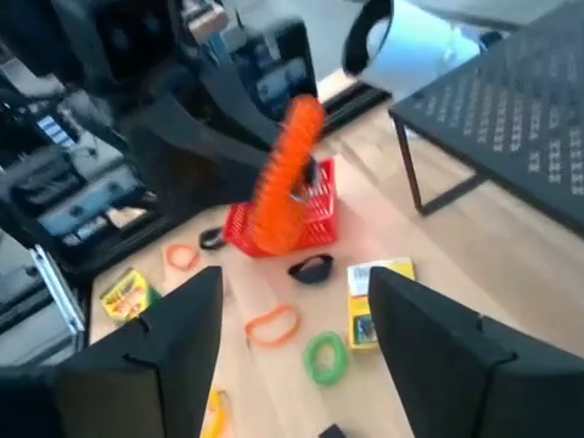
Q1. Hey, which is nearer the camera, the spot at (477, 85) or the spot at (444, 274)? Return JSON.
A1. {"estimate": "spot at (477, 85)"}

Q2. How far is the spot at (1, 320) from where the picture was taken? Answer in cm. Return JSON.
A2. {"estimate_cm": 66.6}

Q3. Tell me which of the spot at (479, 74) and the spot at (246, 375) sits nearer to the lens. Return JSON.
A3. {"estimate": "spot at (479, 74)"}

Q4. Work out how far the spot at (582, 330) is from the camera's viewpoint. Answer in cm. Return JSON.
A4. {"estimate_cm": 33.8}

